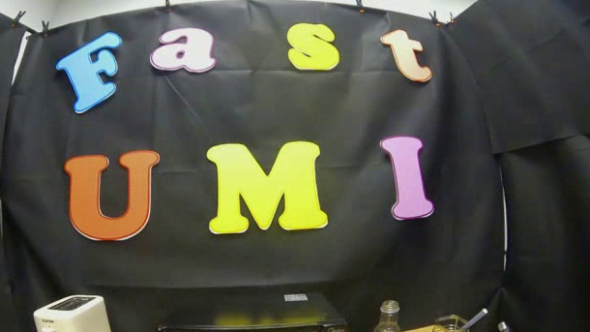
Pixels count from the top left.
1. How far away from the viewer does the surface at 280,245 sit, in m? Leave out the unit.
0.813
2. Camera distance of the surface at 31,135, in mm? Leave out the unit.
712
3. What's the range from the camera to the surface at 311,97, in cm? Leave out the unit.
96.0
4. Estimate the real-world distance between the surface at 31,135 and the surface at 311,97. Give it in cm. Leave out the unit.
90.6
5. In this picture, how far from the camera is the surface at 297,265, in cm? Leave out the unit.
79.9
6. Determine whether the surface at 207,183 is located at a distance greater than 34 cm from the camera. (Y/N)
Y.
